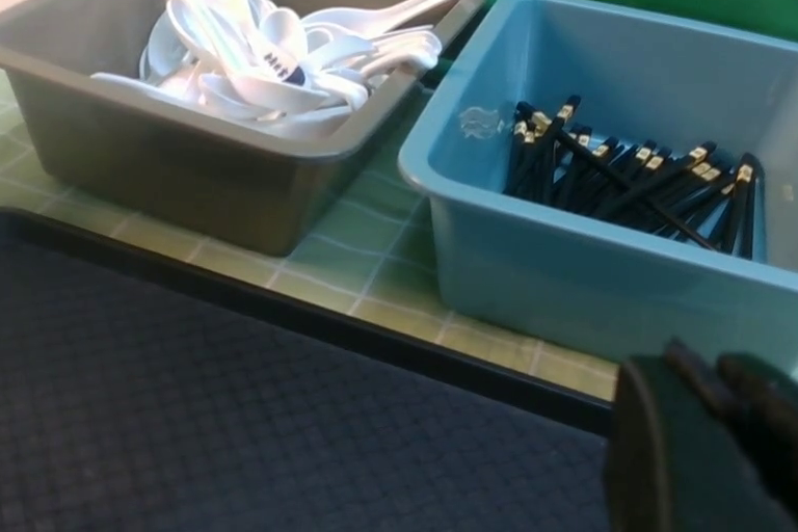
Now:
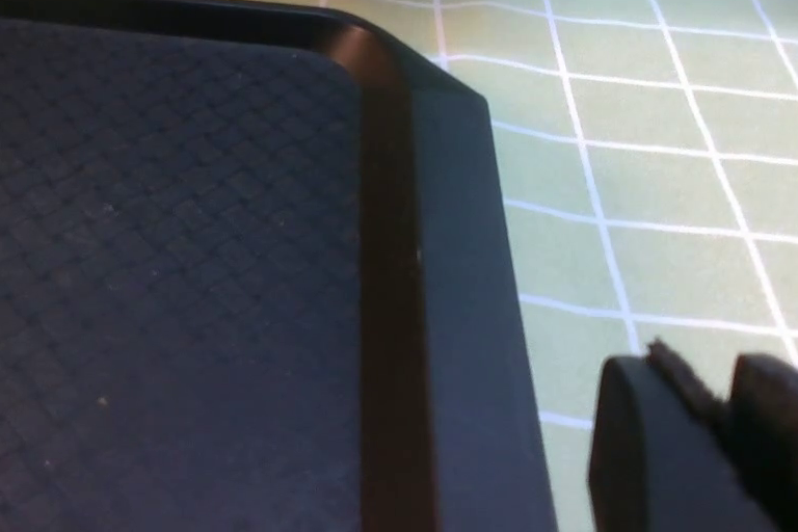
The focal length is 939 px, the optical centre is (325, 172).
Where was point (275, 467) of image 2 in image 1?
out of view
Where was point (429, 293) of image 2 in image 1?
out of view
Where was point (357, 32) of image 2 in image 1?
hidden
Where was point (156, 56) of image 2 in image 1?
[489, 421]
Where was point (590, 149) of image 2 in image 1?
out of view
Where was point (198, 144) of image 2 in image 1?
[513, 510]
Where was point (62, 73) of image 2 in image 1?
[417, 419]
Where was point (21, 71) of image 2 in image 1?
[387, 410]
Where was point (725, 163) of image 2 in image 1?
out of view
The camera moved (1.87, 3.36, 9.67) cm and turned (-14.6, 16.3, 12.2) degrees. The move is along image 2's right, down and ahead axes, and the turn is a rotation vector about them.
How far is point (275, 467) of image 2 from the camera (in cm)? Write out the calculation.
In image 1: out of view, so can't triangulate
Depth ≈ 20.5 cm
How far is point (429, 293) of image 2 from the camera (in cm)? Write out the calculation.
In image 1: out of view, so can't triangulate
Depth ≈ 22.5 cm
